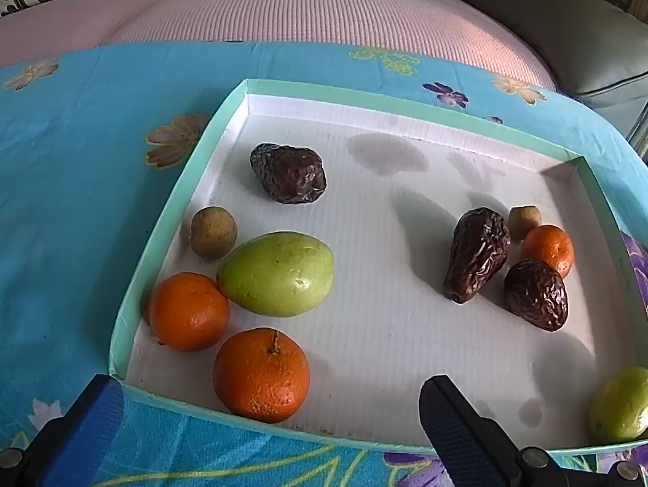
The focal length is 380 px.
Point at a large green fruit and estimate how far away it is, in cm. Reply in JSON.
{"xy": [276, 273], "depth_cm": 15.8}
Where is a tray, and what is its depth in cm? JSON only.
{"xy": [172, 219], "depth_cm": 19.0}
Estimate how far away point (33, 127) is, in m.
0.293
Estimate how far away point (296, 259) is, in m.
0.160
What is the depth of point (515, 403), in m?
0.152
